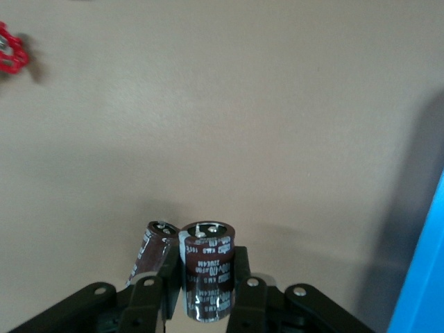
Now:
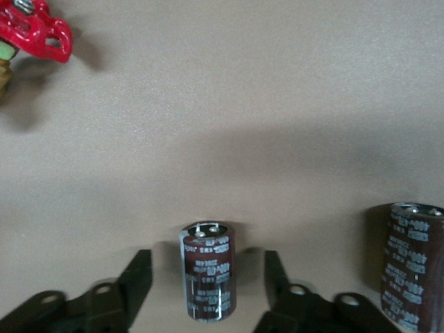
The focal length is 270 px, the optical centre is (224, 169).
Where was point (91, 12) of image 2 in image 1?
[44, 51]
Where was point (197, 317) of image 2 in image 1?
moved
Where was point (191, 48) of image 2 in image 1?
[86, 91]
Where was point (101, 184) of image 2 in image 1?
[14, 144]
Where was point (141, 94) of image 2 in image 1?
[53, 104]
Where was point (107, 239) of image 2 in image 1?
[5, 176]
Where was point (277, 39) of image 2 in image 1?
[131, 104]
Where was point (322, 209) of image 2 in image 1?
[124, 208]
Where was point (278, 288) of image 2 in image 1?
on the gripper
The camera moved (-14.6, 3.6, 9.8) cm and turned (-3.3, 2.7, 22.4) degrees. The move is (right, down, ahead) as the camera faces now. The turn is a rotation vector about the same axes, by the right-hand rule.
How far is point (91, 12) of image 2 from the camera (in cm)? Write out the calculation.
In image 1: (44, 51)
Lens distortion: small
Corrected for the turn = (44, 51) rotated by (3.3, -2.7, -22.4) degrees = (-15, 113)
Parallax in x = -15 − 91 = -106 px
Pixels from centre = -15 − 224 = -239 px
Depth = (focal length × move right − pixels from centre × move ahead) / parallax = (270 × (-14.6) − (-239) × 9.8) / (-106) = (-3942 − (-2342.2)) / (-106) = -1599.8 / (-106) = 15.1 cm
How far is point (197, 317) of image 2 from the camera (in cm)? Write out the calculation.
In image 1: it moved, so can't triangulate
Depth by eye ≈ 13.5 cm
